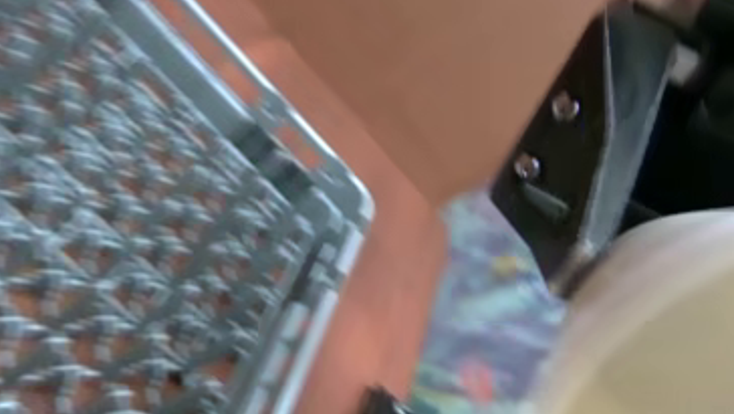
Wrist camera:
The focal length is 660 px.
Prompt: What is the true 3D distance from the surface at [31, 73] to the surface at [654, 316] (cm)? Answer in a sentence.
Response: The surface at [31, 73] and the surface at [654, 316] sit about 57.7 centimetres from each other.

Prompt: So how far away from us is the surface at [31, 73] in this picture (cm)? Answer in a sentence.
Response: Looking through the camera, the surface at [31, 73] is about 56.0 centimetres away.

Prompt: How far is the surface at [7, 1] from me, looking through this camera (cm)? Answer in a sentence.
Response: The range from the camera to the surface at [7, 1] is 57.4 centimetres.

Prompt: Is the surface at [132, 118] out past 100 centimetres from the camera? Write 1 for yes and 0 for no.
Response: 0

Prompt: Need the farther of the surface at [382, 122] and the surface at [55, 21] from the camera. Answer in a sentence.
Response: When the surface at [382, 122] and the surface at [55, 21] are compared by camera distance, the farther is the surface at [382, 122].

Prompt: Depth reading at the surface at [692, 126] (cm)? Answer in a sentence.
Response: The estimated depth of the surface at [692, 126] from the camera is 19.0 centimetres.

